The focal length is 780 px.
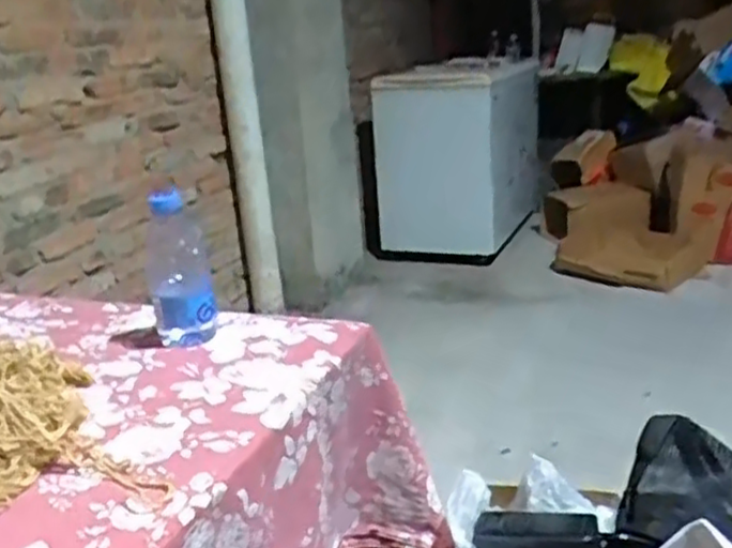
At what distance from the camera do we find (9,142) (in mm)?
1876

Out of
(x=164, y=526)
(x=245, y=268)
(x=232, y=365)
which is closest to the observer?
(x=164, y=526)

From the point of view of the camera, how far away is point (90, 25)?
225.9cm

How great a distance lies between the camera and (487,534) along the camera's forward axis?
32.55 inches

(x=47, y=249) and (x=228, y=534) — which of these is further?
(x=47, y=249)

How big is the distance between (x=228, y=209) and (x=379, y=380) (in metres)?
1.96

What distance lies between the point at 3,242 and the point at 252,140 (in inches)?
47.98

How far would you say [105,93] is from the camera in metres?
2.12

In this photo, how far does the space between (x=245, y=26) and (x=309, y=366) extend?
90.03 inches

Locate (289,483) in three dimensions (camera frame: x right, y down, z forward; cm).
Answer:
(-6.6, 18.2, 67.4)

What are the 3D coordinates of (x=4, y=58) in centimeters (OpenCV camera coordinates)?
(-93.8, -56.0, 201.4)

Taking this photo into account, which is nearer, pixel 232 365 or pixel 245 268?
pixel 232 365

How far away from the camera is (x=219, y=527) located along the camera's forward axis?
0.58 metres

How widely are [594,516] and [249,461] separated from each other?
405 millimetres

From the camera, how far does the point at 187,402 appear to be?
28.02 inches

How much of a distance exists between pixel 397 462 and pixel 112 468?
0.36m

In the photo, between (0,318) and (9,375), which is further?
(0,318)

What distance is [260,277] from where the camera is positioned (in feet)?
9.55

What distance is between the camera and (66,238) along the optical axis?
6.601 feet

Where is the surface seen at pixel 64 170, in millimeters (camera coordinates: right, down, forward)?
(-786, -269, 2022)

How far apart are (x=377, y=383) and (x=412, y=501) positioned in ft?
0.48

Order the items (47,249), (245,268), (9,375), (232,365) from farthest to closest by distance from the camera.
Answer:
(245,268) > (47,249) > (232,365) > (9,375)

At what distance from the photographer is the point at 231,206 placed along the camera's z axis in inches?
107.17
